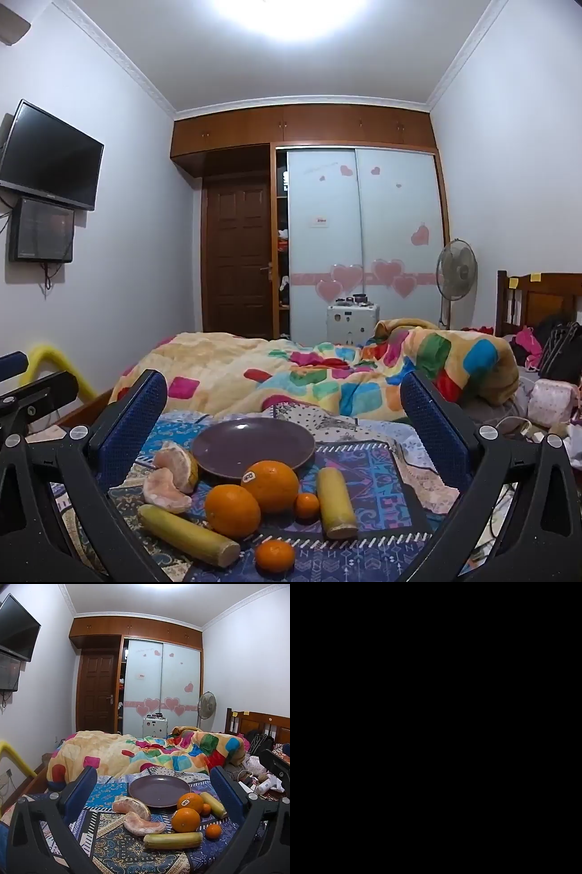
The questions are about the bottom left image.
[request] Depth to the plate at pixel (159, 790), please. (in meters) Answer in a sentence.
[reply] From the viewpoint of this photo, the plate at pixel (159, 790) is 0.413 meters away.
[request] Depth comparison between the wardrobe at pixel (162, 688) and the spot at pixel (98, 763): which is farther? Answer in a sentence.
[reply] Measured from the camera, the farther of the wardrobe at pixel (162, 688) and the spot at pixel (98, 763) is the wardrobe at pixel (162, 688).
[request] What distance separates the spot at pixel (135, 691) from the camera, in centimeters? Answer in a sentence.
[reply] The spot at pixel (135, 691) lies at roughly 219.4 centimeters from the camera.
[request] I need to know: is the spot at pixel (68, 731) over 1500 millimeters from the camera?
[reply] Yes
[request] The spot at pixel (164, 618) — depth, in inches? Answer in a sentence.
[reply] From where the picture was taken, the spot at pixel (164, 618) is about 76.1 inches away.
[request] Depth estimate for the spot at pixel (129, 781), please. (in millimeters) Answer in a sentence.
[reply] The distance from the camera to the spot at pixel (129, 781) is 582 millimeters.
